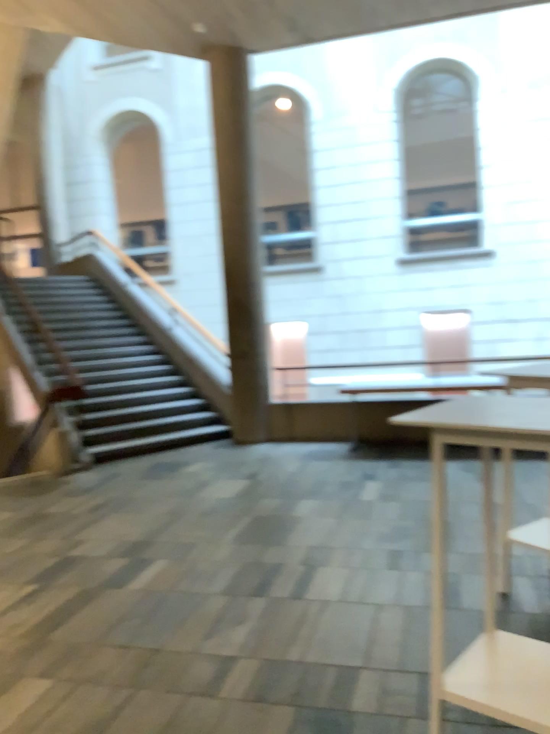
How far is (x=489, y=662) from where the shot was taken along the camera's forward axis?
2131mm

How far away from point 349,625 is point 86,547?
6.99ft

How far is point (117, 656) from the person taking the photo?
285cm

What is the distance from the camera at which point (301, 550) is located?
3.99 meters

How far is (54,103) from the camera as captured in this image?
3477 mm

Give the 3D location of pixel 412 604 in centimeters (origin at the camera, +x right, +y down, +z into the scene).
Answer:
(70, 123, 317)

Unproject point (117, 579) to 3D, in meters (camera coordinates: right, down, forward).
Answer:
(-0.96, 1.29, 3.73)

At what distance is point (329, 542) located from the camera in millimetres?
4109

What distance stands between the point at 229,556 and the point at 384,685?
64.5 inches

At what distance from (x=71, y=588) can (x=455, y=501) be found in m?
2.71

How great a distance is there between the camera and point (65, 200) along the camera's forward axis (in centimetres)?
331

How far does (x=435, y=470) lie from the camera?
6.50 feet

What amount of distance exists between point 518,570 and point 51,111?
357cm

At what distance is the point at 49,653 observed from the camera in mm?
2926

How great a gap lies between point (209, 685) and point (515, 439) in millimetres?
1688

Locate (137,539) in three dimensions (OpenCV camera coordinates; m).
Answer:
(-0.99, 1.24, 4.40)

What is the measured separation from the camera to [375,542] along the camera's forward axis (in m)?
4.07
